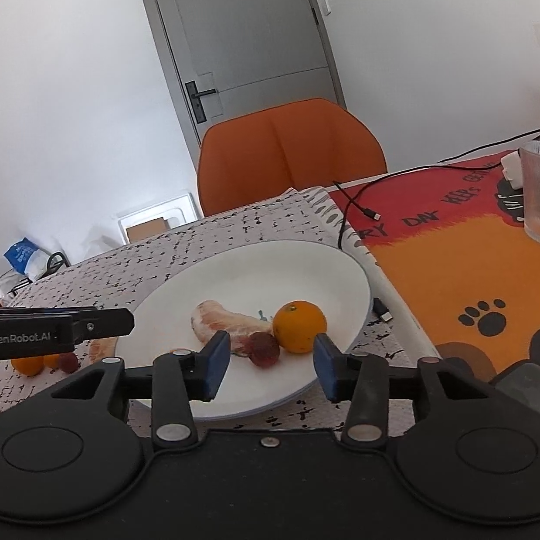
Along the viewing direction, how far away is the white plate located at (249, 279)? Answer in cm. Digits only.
31.6
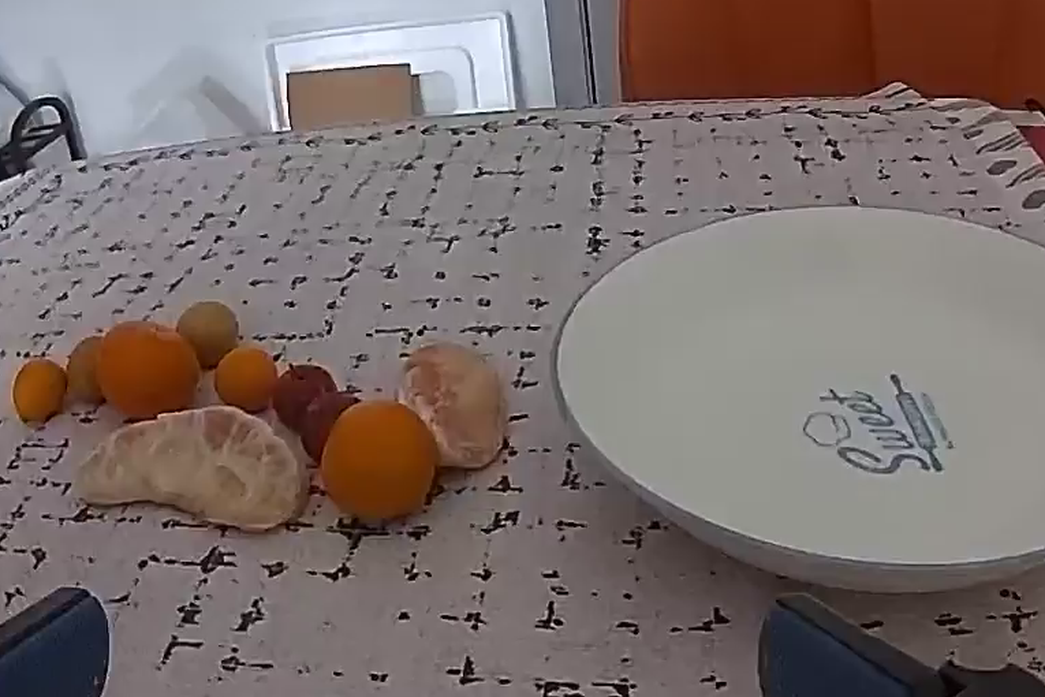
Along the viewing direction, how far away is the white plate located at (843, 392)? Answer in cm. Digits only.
33.4
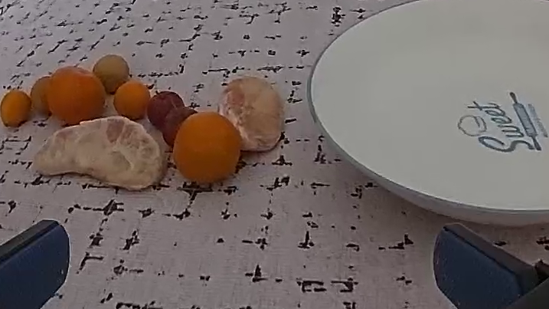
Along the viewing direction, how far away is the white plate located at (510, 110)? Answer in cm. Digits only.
30.6
